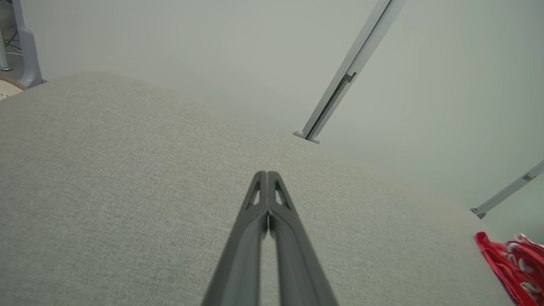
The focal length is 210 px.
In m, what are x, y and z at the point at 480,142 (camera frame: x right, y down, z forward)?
(0.861, -0.080, 0.827)

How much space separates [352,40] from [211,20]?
0.43m

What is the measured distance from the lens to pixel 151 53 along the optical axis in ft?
2.16

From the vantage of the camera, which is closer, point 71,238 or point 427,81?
point 71,238

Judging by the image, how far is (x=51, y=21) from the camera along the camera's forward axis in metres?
0.59

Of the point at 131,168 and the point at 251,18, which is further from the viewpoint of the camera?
the point at 251,18

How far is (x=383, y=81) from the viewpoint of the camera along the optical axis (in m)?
0.70

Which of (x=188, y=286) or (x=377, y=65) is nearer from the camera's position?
(x=188, y=286)

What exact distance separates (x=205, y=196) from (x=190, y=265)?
0.252 ft

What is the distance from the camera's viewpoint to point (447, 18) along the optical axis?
1.916 ft

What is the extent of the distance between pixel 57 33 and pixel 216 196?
849mm

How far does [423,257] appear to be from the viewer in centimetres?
30.4

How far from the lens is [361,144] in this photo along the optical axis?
2.807 ft

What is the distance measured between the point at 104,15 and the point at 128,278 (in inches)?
30.98

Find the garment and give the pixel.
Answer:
(514, 263)

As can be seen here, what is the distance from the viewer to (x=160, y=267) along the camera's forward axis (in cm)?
16.9

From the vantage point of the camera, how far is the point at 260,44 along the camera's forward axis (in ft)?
2.11

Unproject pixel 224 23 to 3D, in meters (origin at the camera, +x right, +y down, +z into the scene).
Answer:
(-0.140, -0.412, 0.609)
